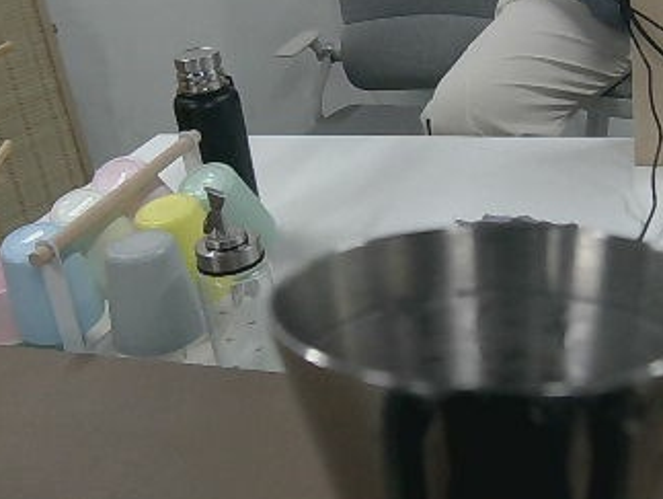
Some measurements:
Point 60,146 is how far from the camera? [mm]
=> Somewhere near 2076 mm.
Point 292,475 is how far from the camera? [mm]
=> Somewhere near 584 mm.
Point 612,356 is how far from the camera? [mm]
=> Somewhere near 187 mm.
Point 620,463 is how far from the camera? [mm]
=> Somewhere near 158 mm.
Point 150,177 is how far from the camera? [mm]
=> Somewhere near 871 mm.
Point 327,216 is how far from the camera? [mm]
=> Somewhere near 1136 mm.
